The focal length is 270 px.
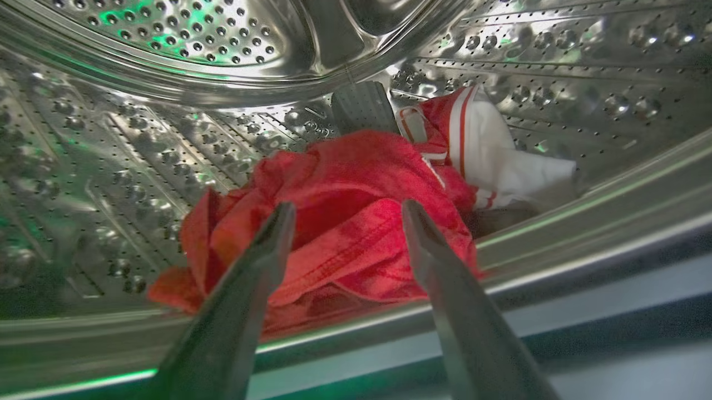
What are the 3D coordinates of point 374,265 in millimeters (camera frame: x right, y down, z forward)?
(10, 38, 144)

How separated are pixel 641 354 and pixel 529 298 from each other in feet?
0.13

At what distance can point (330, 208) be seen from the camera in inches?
5.74

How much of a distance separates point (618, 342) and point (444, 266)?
8.3cm

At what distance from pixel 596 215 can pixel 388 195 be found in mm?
95

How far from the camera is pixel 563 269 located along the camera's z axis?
0.370ft

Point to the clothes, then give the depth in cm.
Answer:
(334, 167), 15.7 cm

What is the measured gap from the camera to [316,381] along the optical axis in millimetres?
124

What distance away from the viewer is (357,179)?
0.15 meters

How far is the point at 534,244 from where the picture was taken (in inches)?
5.09

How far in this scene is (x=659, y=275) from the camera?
94 millimetres

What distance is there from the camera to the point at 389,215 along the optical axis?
0.14m

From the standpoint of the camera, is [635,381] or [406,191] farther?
[406,191]

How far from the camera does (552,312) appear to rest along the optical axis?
110 millimetres

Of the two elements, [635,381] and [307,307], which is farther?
[307,307]

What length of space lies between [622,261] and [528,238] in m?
0.04

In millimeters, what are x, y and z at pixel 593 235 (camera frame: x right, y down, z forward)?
(103, 19, 115)
